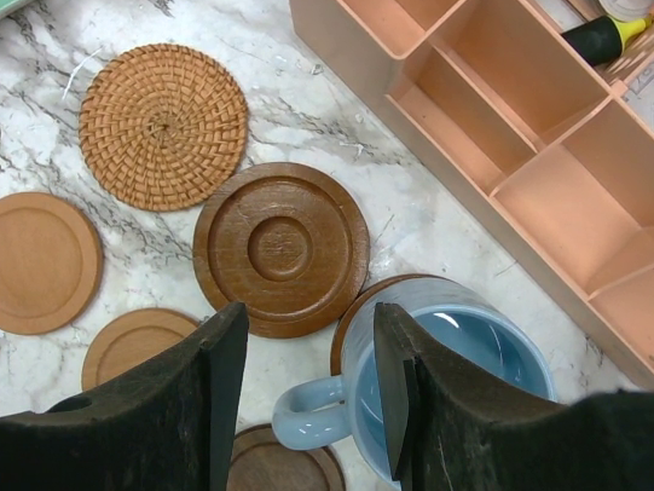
What is the distance between the surface at <201, 455> and the surface at <0, 16>, measured point to point, in mm?

roughly 332mm

Which is more close to camera, the surface at <0, 16> or the surface at <201, 455>?

The surface at <201, 455> is nearer the lens.

Order the surface at <10, 107> and the surface at <514, 143> by distance to the camera: which is closest?

The surface at <514, 143>.

Can you tell how far the surface at <134, 18> is from the camera, in mm?

310mm.

